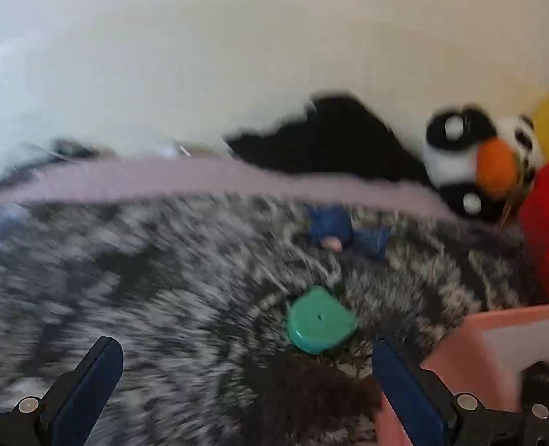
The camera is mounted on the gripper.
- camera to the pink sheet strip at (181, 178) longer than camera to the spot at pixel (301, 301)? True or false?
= True
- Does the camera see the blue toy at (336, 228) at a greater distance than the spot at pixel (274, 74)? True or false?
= False
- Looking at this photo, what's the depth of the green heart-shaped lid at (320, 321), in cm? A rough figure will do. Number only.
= 26
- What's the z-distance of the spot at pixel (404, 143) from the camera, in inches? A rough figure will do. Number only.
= 24
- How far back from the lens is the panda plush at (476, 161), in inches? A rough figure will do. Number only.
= 17
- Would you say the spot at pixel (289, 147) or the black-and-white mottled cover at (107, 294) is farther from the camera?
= spot at pixel (289, 147)
